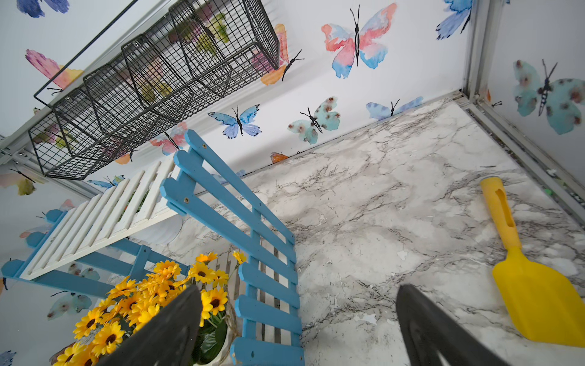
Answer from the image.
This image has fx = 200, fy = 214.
Q: Is the point at (187, 22) farther from the camera than the point at (457, 306), or is it the other way around?
A: The point at (187, 22).
Q: Estimate how far from the lens the yellow scoop located at (532, 285) is. (Unit: centimeters)
A: About 24.6 cm.
Q: Which lies at the greater depth: the point at (488, 51) or the point at (326, 325)?
A: The point at (488, 51).
Q: Compare the depth of the point at (163, 267) and the point at (378, 163); which is closer to the camera?
A: The point at (163, 267).
